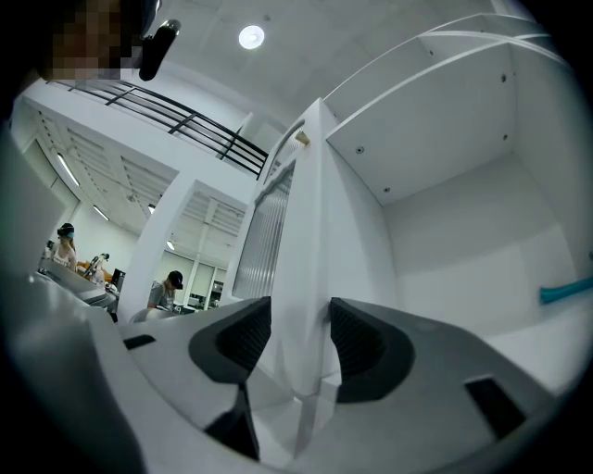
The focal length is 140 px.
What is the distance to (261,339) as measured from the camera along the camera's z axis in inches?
3.68

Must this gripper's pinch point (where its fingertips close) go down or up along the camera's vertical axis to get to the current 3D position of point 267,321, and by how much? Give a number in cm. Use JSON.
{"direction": "down", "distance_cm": 1.9}

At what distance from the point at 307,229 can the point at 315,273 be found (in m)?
0.048

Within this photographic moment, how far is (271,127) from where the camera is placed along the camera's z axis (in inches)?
128.25

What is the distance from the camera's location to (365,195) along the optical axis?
0.851 feet

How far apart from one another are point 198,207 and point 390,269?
2747mm

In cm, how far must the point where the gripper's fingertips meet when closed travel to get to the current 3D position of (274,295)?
4.0

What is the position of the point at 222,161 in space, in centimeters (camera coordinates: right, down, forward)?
(-101.3, -98.1, 165.0)

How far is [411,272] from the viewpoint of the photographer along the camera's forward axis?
24.0 centimetres

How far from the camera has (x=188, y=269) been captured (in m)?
5.493

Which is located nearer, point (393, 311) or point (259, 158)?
point (393, 311)

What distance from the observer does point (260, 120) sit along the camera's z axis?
308.3 cm

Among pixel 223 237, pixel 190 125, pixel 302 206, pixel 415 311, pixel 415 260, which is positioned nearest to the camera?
pixel 302 206

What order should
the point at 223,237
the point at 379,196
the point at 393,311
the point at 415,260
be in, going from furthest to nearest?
1. the point at 223,237
2. the point at 379,196
3. the point at 415,260
4. the point at 393,311

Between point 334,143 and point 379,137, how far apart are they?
8.0cm

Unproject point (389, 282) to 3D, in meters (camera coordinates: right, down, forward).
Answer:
(0.171, 0.092, 0.224)

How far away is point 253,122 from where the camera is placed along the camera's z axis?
314.1 cm

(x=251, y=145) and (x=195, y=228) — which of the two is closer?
(x=251, y=145)

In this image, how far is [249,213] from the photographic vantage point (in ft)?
1.239

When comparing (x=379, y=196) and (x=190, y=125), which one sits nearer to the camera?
(x=379, y=196)

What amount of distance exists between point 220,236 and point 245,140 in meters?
2.296

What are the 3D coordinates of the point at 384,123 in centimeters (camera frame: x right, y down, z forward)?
(13.8, -17.6, 16.7)

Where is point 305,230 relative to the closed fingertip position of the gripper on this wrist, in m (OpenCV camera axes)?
(0.015, -0.056, 0.040)

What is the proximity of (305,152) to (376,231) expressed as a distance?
19.6cm

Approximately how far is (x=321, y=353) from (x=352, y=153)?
0.967 ft

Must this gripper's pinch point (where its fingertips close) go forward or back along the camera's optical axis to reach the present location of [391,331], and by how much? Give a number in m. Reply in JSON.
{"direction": "back", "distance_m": 0.053}

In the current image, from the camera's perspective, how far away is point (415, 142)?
177mm
